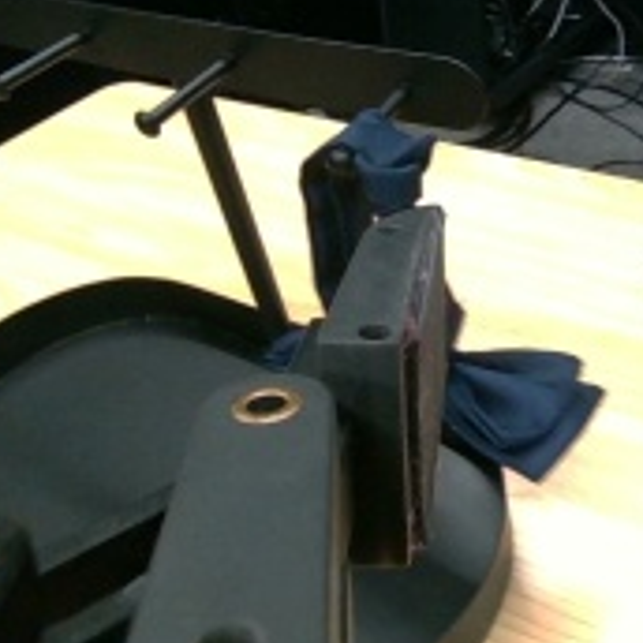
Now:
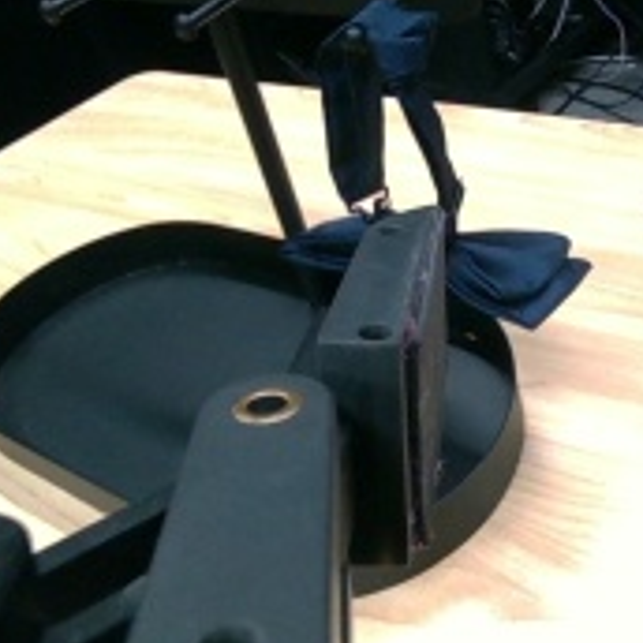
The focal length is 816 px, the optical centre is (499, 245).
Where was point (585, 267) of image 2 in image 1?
[596, 394]
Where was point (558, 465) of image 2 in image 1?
[548, 598]
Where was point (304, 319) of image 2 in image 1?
hidden
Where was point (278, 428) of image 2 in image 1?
on the gripper
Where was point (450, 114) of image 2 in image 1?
[443, 154]
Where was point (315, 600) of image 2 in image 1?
on the gripper
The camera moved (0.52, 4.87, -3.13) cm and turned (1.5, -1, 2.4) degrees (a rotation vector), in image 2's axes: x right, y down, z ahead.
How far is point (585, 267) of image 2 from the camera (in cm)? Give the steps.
Match in image 1: (596, 394)
Lens distortion: small
Without the rotation = (596, 394) rotated by (-1.5, 1, -2.4) degrees = (618, 412)
Disparity in y = 412 - 267 = 145 px
Pixels from centre = 412 - 245 = 167 px
Depth = (focal length × move down - pixels from centre × move ahead) / disparity = (816 × 4.87 - 167 × (-3.13)) / 145 = (3973.92 - (-522.71)) / 145 = 4496.63 / 145 = 31.0 cm
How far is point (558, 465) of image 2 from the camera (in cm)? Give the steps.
Match in image 1: (548, 598)
Lens distortion: small
Without the rotation = (548, 598) rotated by (-1.5, 1, -2.4) degrees = (578, 621)
Disparity in y = 621 - 465 = 156 px
Pixels from centre = 621 - 245 = 376 px
Depth = (focal length × move down - pixels from centre × move ahead) / disparity = (816 × 4.87 - 376 × (-3.13)) / 156 = (3973.92 - (-1176.88)) / 156 = 5150.8 / 156 = 33.0 cm
